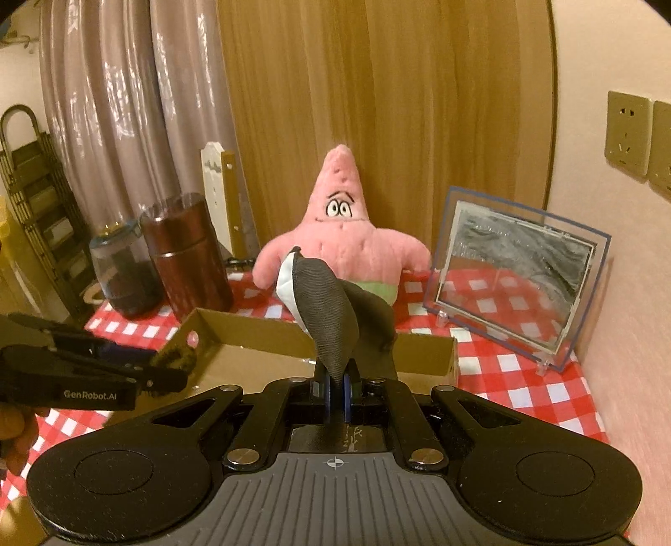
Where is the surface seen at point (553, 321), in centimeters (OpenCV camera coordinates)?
(26.0, 3.6, 30.8)

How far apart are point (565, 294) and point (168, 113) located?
1629 mm

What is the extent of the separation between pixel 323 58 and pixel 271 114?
118 millimetres

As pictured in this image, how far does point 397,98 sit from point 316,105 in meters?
0.118

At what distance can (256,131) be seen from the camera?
0.435 metres

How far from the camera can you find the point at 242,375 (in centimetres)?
38.2

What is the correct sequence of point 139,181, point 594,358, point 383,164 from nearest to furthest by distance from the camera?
point 594,358 < point 383,164 < point 139,181

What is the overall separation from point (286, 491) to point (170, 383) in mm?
181

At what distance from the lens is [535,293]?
321 mm

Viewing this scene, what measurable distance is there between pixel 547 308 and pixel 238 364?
39.8 cm

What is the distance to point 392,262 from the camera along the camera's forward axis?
1.312ft

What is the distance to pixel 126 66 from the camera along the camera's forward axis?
1003mm

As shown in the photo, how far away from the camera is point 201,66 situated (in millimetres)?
1029

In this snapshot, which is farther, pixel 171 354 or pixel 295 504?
pixel 171 354

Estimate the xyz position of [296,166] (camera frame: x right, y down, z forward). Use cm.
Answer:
(-6.1, -19.4, 46.2)

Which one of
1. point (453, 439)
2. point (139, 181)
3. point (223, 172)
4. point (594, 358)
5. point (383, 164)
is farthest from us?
point (139, 181)

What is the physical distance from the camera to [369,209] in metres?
0.487

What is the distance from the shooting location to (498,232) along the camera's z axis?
34.1cm

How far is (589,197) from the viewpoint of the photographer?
11.85 inches

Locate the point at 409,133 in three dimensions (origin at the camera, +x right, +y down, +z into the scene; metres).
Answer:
(0.107, -0.228, 0.408)

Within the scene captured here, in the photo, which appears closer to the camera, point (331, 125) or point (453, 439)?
point (453, 439)

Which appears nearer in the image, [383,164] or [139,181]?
[383,164]

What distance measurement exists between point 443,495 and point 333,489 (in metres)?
0.020
